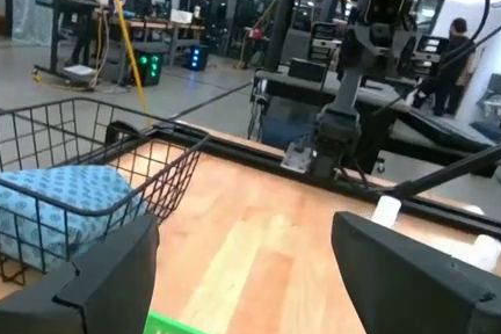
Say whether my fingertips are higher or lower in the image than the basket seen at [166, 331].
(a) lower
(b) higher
b
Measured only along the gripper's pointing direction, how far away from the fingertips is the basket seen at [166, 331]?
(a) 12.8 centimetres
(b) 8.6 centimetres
a
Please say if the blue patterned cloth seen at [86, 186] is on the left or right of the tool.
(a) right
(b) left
b
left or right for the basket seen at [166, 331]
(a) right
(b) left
b
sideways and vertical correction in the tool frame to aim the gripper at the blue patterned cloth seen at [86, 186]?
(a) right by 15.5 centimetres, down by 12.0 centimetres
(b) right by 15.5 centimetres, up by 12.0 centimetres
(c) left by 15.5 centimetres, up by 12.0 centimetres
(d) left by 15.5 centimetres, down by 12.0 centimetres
d
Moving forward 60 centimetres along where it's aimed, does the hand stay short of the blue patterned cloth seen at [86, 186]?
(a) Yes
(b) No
b
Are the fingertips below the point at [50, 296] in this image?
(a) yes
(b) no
b
